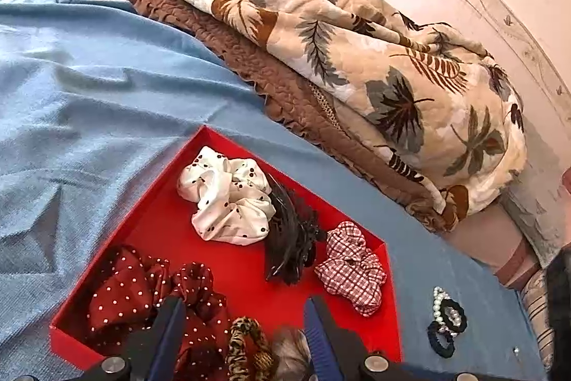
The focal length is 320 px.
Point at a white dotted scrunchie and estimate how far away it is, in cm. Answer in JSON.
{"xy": [227, 200], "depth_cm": 23.6}
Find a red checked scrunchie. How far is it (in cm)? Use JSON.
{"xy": [351, 266], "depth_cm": 26.8}
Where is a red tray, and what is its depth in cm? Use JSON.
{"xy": [248, 278], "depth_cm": 24.1}
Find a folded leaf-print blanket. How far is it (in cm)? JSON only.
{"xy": [351, 46], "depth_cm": 44.0}
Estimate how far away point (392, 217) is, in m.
0.489
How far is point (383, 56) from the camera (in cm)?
43.8
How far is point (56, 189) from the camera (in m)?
0.198
